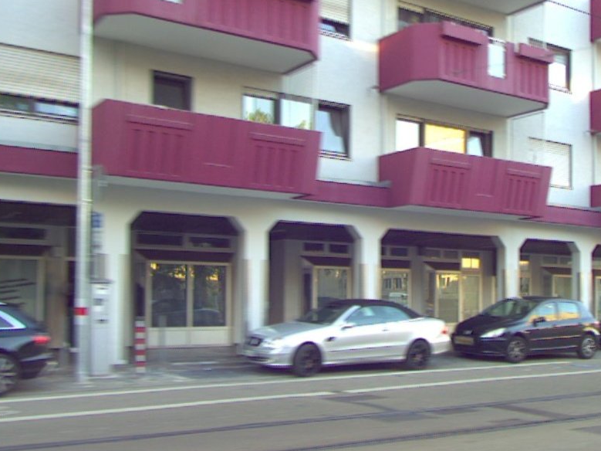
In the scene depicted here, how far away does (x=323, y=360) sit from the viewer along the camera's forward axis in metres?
14.7

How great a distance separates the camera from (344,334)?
14900mm

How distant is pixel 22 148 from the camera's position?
44.9 ft

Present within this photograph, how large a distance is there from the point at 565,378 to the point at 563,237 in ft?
34.4

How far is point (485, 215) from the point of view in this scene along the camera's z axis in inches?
817

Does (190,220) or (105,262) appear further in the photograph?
(190,220)

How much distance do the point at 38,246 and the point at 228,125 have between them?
6.08 m

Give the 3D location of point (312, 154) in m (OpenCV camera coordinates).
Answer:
(0.25, -1.41, 16.05)

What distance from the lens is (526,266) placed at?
90.2 feet

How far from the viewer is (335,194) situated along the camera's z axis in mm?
17519

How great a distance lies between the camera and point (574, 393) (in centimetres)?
1110

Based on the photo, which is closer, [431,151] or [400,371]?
[400,371]

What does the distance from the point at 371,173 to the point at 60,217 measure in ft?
24.9

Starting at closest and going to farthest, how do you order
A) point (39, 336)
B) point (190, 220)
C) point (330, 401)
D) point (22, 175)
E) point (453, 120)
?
point (330, 401) → point (39, 336) → point (22, 175) → point (190, 220) → point (453, 120)

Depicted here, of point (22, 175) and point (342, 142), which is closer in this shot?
point (22, 175)

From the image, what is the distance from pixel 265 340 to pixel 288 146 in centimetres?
388

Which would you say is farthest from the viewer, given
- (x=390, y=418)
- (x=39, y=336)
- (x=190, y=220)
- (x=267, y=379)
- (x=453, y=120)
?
(x=453, y=120)

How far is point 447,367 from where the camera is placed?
1536 centimetres

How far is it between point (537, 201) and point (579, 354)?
12.9 feet

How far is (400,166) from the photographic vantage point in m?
17.9

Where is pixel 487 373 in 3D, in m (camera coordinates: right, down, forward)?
(3.42, 2.61, 13.75)

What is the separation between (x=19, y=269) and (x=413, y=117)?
404 inches

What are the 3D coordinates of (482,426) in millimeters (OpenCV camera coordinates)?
(2033, 2153, 8338)
